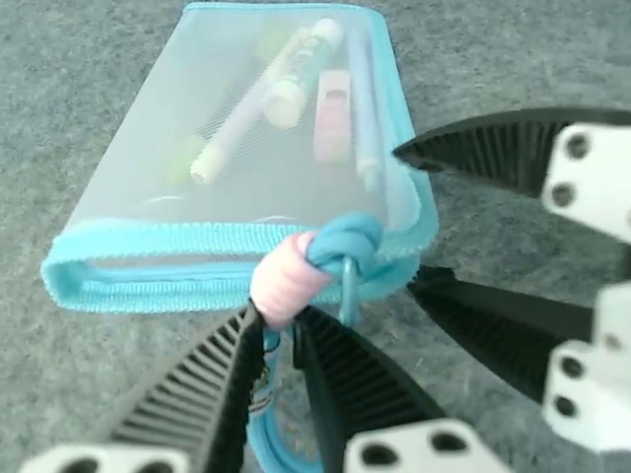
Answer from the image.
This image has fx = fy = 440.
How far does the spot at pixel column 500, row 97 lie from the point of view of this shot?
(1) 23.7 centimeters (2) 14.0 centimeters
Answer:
1
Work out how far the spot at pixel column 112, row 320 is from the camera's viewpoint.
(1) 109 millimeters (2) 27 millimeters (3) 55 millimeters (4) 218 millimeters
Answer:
4
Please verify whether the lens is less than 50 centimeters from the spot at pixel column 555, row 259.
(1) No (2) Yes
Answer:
2
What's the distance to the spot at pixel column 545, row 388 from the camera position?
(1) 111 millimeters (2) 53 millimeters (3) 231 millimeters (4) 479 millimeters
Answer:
1
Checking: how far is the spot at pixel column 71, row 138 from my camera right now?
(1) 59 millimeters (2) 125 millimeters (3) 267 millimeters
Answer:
3
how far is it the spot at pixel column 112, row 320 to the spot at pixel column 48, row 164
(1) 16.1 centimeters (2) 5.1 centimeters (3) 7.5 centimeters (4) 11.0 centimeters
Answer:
4
